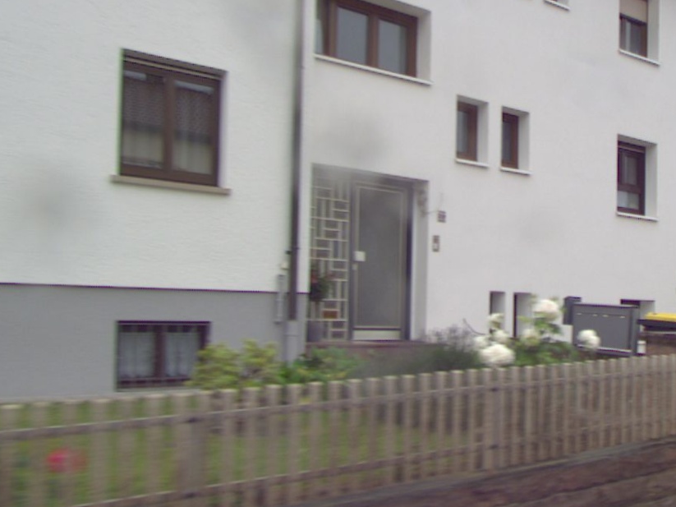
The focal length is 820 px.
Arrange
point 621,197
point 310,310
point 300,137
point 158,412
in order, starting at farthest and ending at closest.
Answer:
point 621,197 > point 310,310 > point 300,137 > point 158,412

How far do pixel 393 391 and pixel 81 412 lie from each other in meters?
2.25

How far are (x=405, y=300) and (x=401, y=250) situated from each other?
2.18ft

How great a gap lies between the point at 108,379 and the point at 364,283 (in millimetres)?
3742

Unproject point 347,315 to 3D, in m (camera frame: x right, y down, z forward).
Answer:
(0.13, 0.78, 10.68)

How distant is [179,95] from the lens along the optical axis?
9211mm

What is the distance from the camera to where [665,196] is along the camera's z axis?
13820 mm

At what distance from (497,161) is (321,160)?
2.87 meters

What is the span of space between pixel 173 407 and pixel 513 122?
7.47 m

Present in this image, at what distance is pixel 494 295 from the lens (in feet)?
39.3

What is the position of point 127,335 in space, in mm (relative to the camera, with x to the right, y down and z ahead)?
(-2108, 815, 8661)

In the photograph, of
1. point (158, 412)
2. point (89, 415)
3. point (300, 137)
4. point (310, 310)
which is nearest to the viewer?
point (89, 415)

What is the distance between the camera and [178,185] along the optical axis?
879cm

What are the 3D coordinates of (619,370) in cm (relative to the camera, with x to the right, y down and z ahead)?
(163, 65, 455)

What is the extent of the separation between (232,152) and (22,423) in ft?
14.2

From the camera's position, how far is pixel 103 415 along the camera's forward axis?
20.0ft

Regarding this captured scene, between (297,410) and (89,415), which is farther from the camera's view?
(297,410)

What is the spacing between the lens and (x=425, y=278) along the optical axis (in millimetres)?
11054

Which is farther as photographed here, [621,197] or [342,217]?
[621,197]

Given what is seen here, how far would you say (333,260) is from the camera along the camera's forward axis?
10642mm

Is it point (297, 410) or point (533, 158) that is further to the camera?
point (533, 158)

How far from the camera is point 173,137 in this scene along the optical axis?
30.1ft

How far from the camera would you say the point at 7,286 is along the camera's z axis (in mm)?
7984
